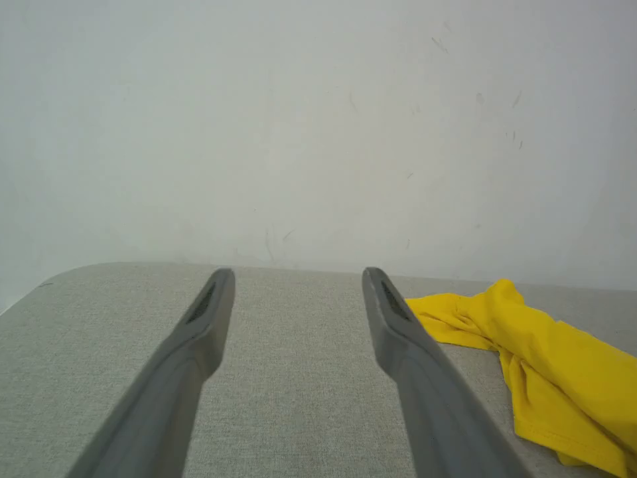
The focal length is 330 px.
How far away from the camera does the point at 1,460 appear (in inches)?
7.84

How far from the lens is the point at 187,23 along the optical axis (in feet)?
1.46

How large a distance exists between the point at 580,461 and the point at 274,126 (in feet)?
1.67

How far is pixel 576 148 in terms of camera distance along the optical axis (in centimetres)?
57.2

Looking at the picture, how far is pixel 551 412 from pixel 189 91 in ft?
1.83

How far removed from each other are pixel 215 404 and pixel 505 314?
0.26 m

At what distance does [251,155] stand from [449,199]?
35.7cm

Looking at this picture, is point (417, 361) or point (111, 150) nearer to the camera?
point (417, 361)

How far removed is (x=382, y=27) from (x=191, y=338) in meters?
0.52

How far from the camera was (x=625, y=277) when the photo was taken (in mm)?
714

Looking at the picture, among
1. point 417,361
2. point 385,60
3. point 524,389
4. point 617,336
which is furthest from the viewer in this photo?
point 385,60

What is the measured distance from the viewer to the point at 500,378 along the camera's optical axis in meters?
0.30

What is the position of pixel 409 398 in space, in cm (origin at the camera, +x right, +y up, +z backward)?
(1.9, -3.4, -7.1)

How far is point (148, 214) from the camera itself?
0.56m

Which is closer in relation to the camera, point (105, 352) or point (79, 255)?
point (105, 352)

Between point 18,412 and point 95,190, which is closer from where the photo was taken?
point 18,412

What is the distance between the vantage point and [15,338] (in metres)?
0.31

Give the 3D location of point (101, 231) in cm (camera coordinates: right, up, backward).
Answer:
(-38.9, 1.3, -57.2)

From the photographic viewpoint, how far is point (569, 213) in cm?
63.0

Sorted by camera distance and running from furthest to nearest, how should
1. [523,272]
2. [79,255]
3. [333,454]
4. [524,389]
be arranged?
[523,272] > [79,255] > [524,389] > [333,454]

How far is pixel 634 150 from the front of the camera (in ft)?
1.91

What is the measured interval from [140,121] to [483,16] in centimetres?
53.9

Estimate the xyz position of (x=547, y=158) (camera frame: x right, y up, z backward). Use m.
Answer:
(0.399, 0.141, -0.576)
